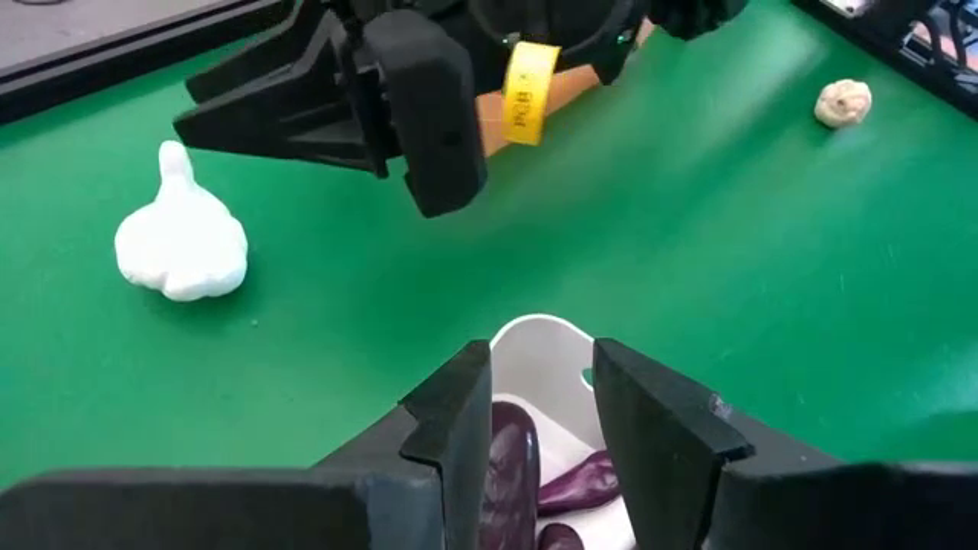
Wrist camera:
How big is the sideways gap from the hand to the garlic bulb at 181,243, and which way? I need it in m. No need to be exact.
Lining my fingers up with the garlic bulb at 181,243 takes a sideways move of 0.16 m left.
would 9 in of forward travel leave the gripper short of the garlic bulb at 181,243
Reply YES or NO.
NO
